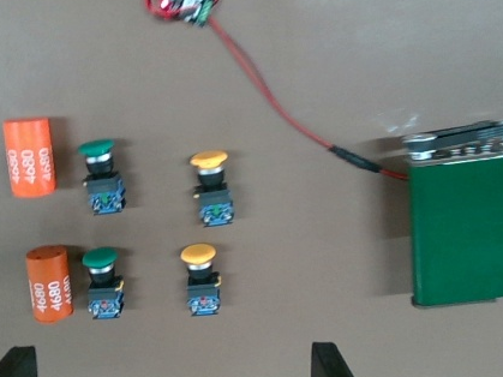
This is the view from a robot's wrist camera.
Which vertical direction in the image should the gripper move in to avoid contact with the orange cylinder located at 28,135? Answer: down
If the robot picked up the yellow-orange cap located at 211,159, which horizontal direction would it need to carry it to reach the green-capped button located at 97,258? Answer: left
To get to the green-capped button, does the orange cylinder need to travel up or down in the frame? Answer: down
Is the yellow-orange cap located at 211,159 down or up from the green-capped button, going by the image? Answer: up
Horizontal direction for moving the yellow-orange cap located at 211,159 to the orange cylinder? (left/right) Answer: left
